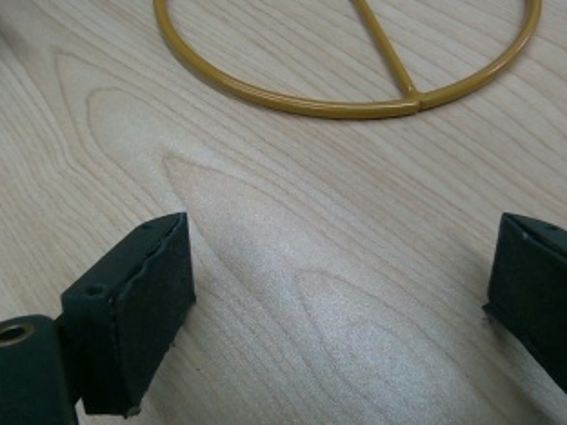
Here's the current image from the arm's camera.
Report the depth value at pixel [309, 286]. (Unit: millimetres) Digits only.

102

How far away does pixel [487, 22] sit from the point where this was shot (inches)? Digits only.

5.8

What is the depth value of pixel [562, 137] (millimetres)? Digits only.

120

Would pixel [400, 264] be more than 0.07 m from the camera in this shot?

yes

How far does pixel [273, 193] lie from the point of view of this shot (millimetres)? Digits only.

116

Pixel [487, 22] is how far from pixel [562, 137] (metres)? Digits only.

0.058

